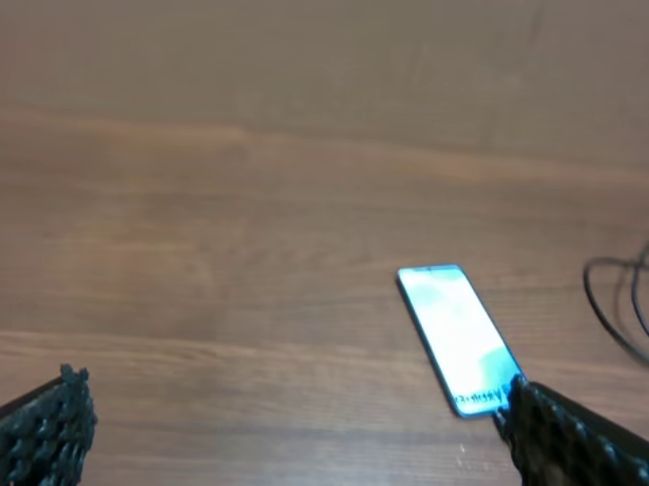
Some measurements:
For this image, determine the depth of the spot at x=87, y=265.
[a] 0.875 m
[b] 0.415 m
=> b
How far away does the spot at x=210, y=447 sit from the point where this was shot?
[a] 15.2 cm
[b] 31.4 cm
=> b
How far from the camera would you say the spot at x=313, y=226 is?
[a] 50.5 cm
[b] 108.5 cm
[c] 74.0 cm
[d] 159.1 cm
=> a
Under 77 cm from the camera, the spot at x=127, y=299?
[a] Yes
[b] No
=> a
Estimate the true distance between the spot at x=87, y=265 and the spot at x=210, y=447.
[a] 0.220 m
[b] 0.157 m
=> a
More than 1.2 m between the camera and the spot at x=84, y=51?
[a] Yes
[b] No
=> b
